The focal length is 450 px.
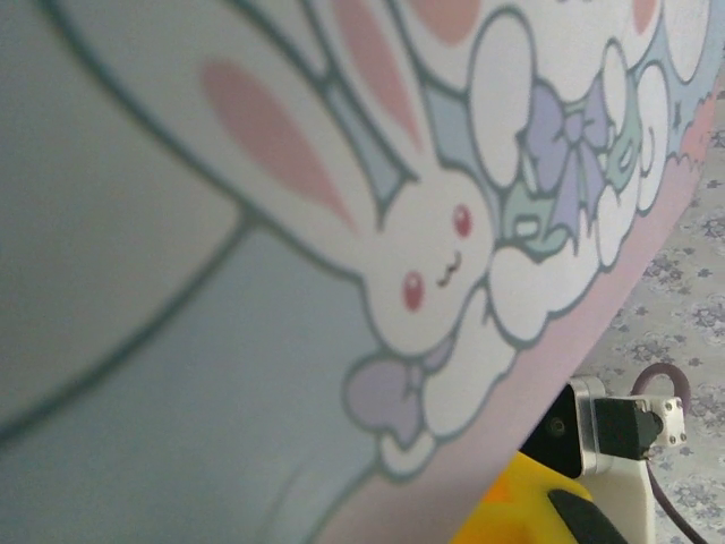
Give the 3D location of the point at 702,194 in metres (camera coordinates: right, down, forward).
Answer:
(0.435, -0.102, 0.571)

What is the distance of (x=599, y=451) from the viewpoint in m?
0.182

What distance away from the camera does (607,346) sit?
0.618 m

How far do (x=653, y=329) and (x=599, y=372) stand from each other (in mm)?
91

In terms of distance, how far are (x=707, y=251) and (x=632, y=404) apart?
20.25 inches

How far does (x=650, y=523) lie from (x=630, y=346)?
496mm

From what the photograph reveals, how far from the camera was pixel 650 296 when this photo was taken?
23.45 inches

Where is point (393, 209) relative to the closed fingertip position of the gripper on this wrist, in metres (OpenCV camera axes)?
(0.002, -0.043, -0.039)

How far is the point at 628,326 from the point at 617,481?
0.498 meters

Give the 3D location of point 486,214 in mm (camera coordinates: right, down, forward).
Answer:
(17, -8, 62)

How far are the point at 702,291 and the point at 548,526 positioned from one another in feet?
2.149

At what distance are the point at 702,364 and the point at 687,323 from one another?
0.053 metres

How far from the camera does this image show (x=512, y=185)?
0.212ft

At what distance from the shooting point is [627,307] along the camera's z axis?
60.9 centimetres

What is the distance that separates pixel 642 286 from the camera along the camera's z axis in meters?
0.601

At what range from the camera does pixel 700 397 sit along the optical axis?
0.559 metres

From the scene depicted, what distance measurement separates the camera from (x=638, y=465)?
17.9cm

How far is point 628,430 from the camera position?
0.582 ft

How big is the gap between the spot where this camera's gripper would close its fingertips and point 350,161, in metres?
0.064

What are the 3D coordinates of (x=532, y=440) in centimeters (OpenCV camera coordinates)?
(7.5, 7.7, 20.2)
